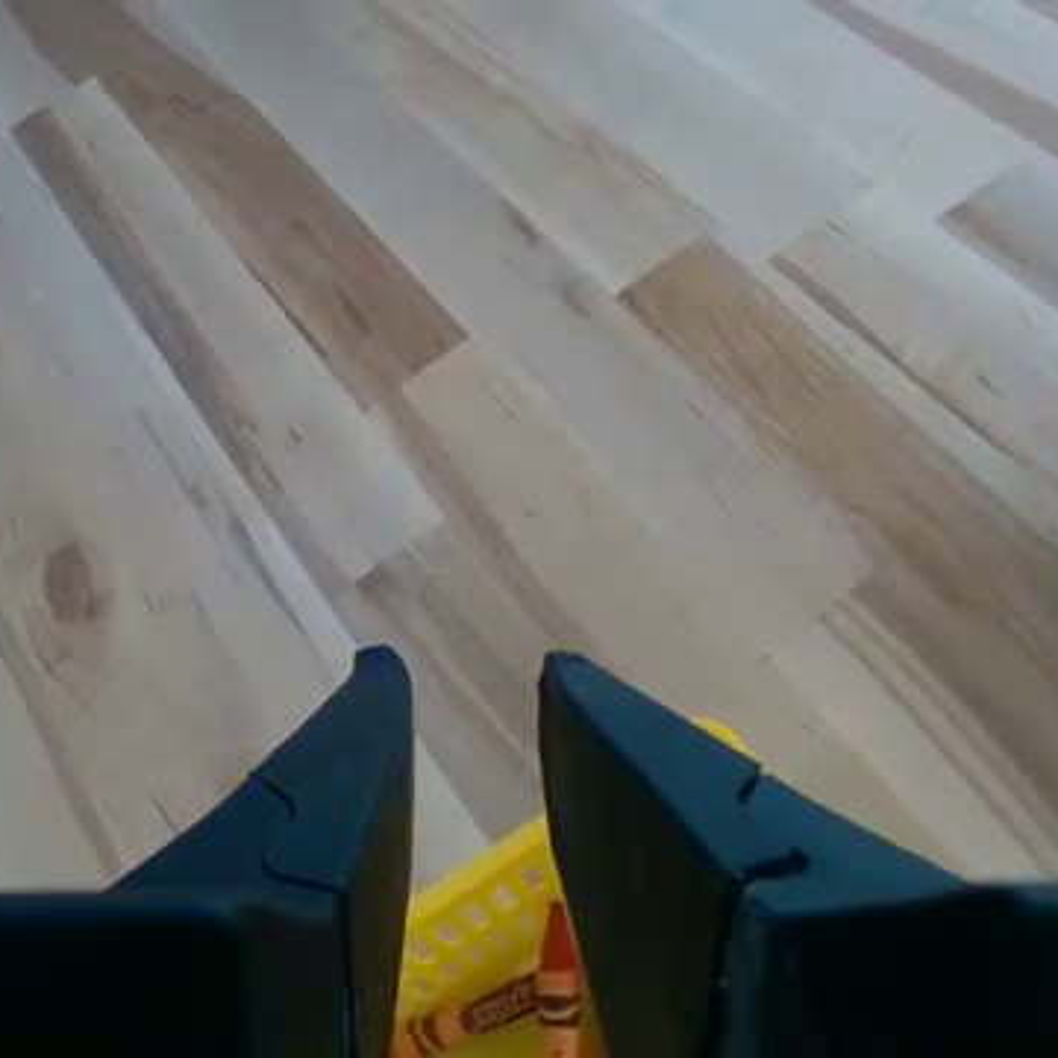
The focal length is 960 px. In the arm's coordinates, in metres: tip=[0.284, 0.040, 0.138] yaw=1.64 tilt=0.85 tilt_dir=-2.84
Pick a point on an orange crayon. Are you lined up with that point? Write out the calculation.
Orange crayon: pixel (553, 968)
Spot straight below the gripper: (592, 862)
Offset right in the picture ≈ -0.009 m
Offset up in the picture ≈ -0.024 m
Picture right, in the arm's axes = (cos(yaw), sin(yaw)) = (cos(1.64), sin(1.64)) = (-0.069, 0.998)
Picture up, in the arm's axes = (-sin(yaw), cos(yaw)) = (-0.998, -0.069)
Move = offset right × picture right + offset up × picture up = -0.009 × (-0.069, 0.998) + (-0.024) × (-0.998, -0.069) = (0.025, -0.007) m
New position = tip + move = (0.284, 0.040) + (0.025, -0.007) = (0.309, 0.033) m
Distance to move = √(0.025² + (-0.007)²) = 0.026 m
Lined up (within 0.02 m)? 0.026 ≥ 0.02, so no
